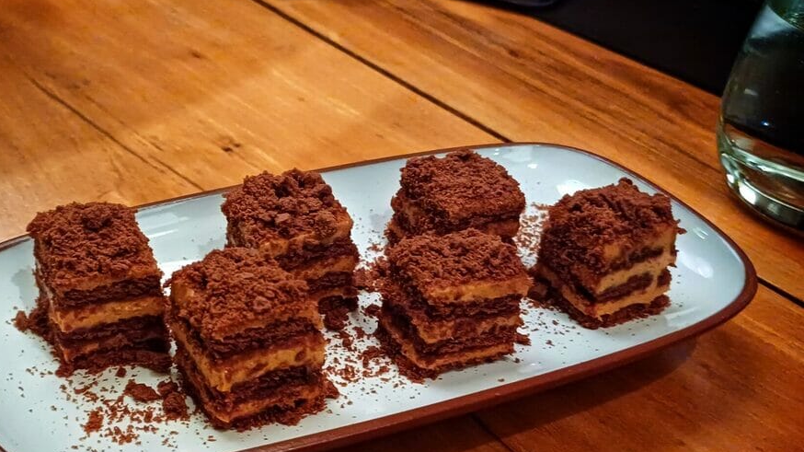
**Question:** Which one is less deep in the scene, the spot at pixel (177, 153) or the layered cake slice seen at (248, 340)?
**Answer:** The layered cake slice seen at (248, 340)

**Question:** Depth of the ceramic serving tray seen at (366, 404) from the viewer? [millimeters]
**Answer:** 437 millimeters

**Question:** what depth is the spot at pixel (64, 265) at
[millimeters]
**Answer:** 429 millimeters

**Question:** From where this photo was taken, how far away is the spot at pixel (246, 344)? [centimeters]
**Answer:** 42.2 centimeters

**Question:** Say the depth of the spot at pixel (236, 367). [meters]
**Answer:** 0.418 meters

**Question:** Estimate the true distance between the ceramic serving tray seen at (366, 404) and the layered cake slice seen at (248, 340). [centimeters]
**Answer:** 4.6 centimeters

